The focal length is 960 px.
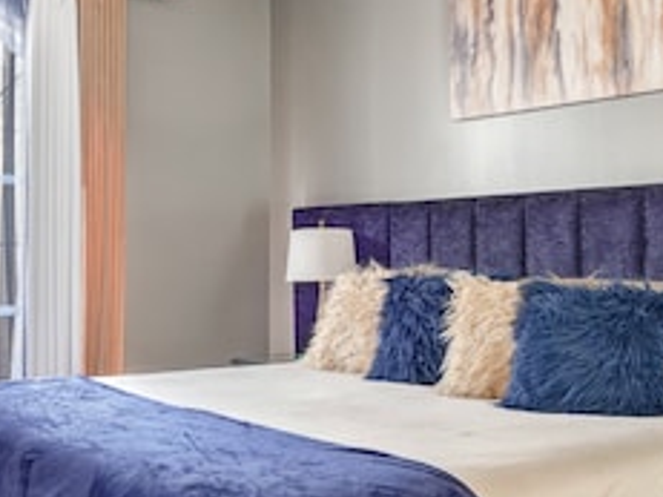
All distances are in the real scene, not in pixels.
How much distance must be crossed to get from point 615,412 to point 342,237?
1.96 metres

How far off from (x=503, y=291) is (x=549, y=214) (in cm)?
55

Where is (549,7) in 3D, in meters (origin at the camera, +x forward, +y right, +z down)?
(3.73, 0.83, -0.93)

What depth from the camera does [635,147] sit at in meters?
3.51

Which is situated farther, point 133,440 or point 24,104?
point 24,104

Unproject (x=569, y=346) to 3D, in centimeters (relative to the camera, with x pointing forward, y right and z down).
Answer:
(281, 67, 27)

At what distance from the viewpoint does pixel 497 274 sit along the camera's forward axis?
3.80m

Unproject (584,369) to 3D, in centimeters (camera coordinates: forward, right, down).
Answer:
(276, 70, 33)

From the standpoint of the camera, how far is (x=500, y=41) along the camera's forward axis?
3.92m

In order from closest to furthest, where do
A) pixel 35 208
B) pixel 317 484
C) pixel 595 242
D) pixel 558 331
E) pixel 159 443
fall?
pixel 317 484 < pixel 159 443 < pixel 558 331 < pixel 595 242 < pixel 35 208

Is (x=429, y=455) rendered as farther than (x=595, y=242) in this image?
No

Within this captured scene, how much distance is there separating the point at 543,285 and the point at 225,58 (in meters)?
2.69

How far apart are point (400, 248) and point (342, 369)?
82cm

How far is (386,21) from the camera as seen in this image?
4.54 m

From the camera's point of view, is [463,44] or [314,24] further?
[314,24]

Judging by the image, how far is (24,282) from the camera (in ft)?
14.5

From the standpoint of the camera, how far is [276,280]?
5317mm

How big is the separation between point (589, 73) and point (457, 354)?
1.21 meters

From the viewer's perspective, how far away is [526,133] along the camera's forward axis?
3.89 meters

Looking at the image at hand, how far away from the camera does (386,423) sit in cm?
261

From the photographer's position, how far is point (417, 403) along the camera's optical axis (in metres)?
2.96

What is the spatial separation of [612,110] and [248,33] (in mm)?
2324

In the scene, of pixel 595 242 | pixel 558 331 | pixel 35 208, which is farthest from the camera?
pixel 35 208
